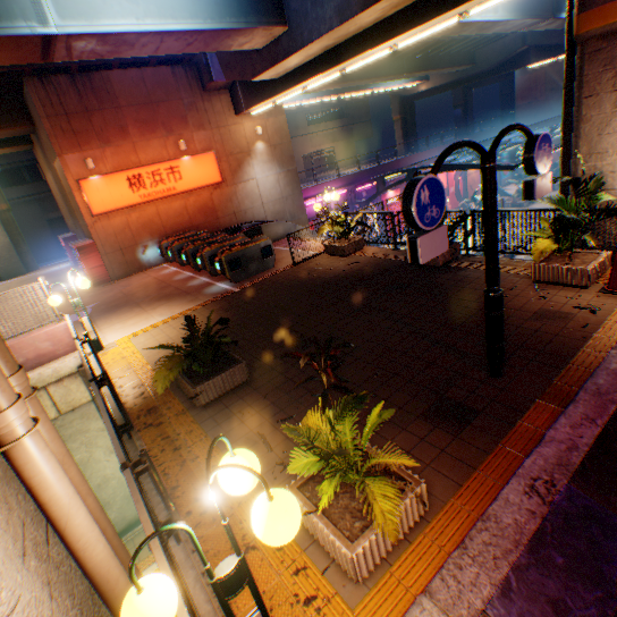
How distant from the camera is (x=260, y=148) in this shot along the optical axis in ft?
67.2

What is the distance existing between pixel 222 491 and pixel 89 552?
2.32 meters

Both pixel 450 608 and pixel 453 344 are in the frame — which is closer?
pixel 450 608

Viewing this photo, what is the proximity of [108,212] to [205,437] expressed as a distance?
48.0 feet

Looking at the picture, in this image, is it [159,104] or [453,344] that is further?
[159,104]

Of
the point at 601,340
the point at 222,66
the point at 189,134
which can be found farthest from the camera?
the point at 189,134

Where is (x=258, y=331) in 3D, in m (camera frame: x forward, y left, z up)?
(8.74, 1.24, -0.54)

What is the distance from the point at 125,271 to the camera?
57.3ft

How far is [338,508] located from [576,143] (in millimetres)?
9126

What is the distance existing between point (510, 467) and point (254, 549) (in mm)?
2937

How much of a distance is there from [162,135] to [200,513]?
1782 centimetres

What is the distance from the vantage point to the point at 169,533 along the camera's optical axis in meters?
4.19

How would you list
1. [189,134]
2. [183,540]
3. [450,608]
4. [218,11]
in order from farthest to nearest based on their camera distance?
1. [189,134]
2. [218,11]
3. [183,540]
4. [450,608]

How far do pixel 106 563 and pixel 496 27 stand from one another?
28.5 meters

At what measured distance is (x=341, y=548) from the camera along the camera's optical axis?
11.1 feet

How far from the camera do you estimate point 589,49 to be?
7.31 meters

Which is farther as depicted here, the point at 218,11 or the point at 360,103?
the point at 360,103

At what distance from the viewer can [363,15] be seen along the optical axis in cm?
1005

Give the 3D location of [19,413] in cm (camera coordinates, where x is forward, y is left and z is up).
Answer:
(208, 168, -61)

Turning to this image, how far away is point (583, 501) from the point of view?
12.2 ft

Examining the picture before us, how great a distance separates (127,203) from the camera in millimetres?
16729

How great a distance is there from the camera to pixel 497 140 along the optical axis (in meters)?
4.40

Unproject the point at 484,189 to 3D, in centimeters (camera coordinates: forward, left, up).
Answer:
(450, -216, 147)
